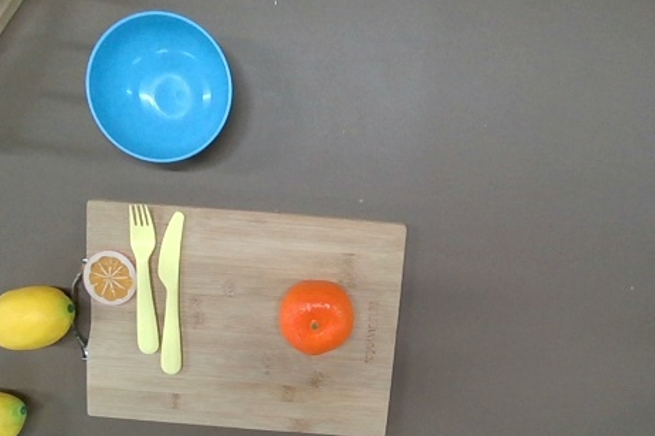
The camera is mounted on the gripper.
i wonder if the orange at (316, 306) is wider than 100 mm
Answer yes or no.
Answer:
No
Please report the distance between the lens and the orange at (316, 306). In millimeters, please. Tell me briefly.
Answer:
522 mm, roughly.
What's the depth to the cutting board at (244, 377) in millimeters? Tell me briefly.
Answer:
Approximately 592 mm.
